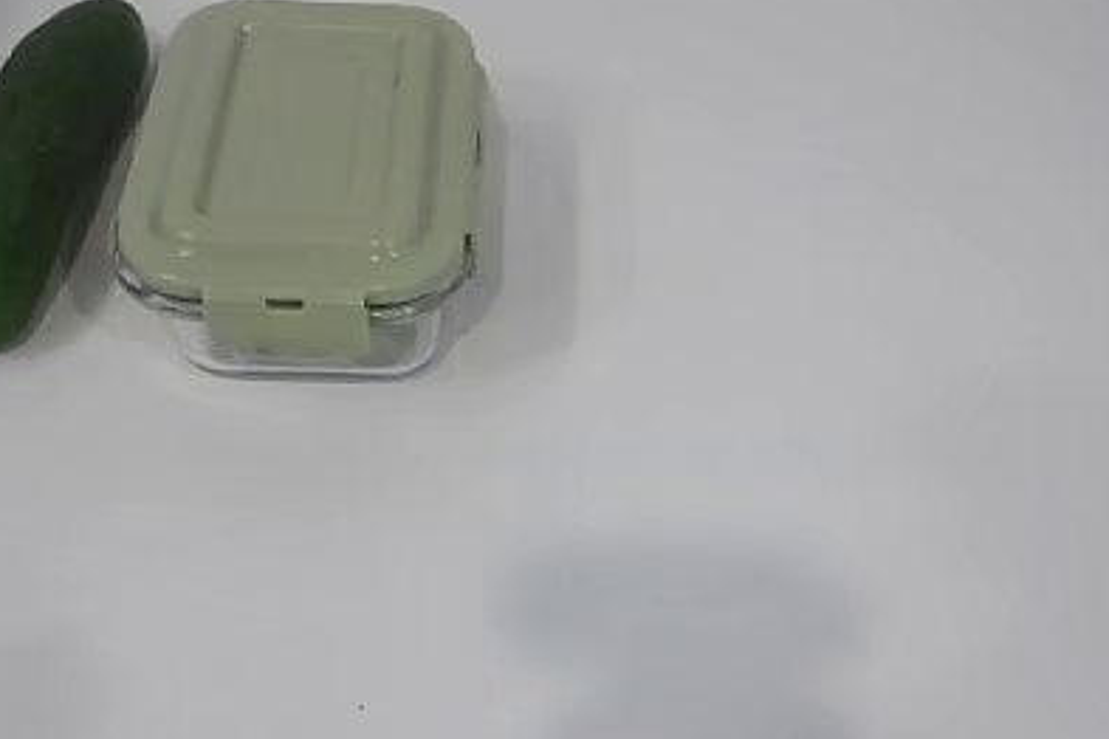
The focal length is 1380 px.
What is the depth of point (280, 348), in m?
0.423
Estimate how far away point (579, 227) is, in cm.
49.4
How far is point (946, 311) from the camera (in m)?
0.483
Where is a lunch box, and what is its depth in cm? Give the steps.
Position in the image: (303, 187)
Endpoints: (125, 177), (488, 196)
Size in pixels = sqrt((488 - 125)**2 + (196 - 177)**2) = 363 px
True size ~ 10.7 cm
Distance from the camera = focal length * true size / size in pixels = 1380 * 10.7 / 363 = 40.7 cm
